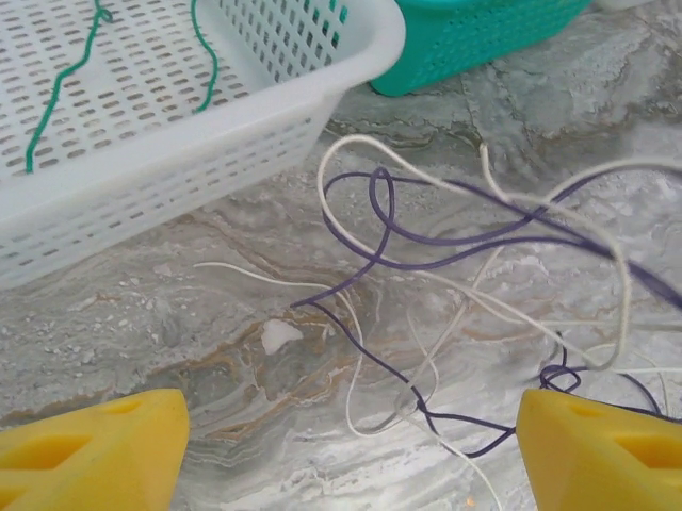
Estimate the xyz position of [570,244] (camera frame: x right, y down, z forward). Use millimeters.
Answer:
(149, -8, 276)

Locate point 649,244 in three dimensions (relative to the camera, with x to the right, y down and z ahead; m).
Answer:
(0.208, -0.008, 0.284)

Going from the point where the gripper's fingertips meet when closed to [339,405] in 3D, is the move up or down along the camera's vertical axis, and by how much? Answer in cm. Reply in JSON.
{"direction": "down", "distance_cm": 4.2}

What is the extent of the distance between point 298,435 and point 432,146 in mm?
209

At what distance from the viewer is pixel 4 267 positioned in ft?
0.614

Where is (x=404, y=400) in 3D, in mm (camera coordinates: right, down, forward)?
(31, 77, 221)

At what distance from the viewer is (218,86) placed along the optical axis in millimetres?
289

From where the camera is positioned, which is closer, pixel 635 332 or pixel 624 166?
pixel 635 332

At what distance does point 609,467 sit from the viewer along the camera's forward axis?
0.204 ft

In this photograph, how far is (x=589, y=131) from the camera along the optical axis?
12.75 inches

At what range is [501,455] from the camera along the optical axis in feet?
0.705

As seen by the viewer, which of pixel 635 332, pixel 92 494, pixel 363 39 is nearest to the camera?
pixel 92 494

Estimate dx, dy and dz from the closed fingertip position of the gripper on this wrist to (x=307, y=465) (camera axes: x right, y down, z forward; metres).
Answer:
(-0.020, 0.067, 0.109)

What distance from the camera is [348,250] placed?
255 millimetres

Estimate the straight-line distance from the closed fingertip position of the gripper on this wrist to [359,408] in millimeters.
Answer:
131

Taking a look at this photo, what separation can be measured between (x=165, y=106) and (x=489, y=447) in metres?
0.285

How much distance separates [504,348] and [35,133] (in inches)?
11.66

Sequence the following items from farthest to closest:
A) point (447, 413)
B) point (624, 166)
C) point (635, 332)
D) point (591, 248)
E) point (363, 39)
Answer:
point (624, 166)
point (591, 248)
point (635, 332)
point (447, 413)
point (363, 39)

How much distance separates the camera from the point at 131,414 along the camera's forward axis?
76 mm

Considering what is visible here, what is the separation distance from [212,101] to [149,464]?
0.257 meters

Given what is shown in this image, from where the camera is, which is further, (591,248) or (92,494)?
(591,248)

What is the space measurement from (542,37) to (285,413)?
14.21 inches

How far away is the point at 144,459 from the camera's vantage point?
0.249 feet

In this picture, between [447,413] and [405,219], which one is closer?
[447,413]

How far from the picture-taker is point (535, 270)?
265 mm

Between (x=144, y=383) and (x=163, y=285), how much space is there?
0.053m

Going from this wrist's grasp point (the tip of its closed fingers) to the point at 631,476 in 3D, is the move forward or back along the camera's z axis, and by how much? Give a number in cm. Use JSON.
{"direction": "back", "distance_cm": 3.5}
